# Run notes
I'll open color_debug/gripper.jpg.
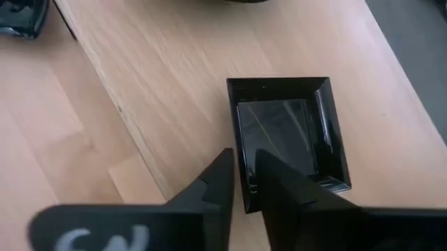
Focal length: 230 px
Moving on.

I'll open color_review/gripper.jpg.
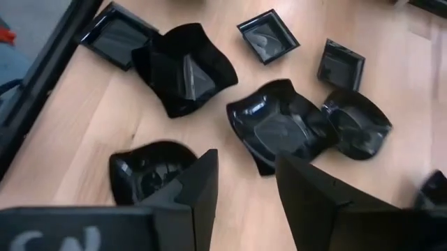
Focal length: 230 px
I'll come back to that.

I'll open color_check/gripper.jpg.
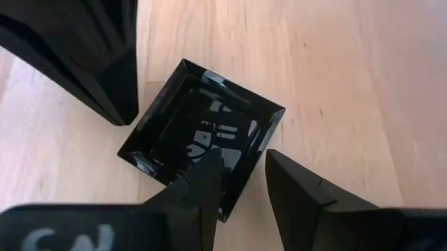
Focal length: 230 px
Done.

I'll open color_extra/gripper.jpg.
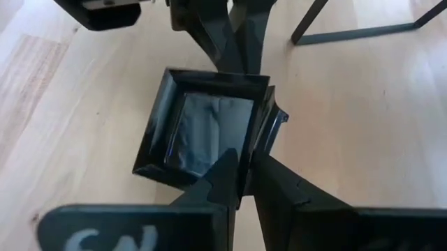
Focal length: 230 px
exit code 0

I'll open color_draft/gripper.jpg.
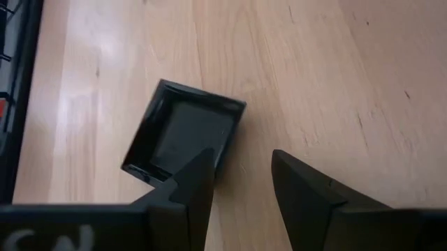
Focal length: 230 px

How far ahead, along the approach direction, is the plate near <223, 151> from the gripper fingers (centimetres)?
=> Approx. 1.6cm.
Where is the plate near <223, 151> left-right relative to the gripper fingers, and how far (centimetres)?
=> About 1.0cm to the left.
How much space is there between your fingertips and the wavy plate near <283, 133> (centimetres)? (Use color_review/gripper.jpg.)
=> 14.7cm.
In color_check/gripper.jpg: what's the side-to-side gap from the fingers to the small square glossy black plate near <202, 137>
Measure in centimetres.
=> That's 2.1cm to the left.
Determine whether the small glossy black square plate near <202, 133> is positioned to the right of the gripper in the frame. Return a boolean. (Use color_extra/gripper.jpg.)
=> false
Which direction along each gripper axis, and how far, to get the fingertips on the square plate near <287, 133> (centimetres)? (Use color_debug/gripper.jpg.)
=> It's 2.4cm to the right, 0.9cm up and 1.7cm forward.
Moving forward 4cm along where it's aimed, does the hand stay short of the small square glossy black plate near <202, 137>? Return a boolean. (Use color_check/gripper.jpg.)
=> false
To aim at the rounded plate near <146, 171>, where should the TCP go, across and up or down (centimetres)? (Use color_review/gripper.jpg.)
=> Slide 8.7cm to the left and 6.7cm down.
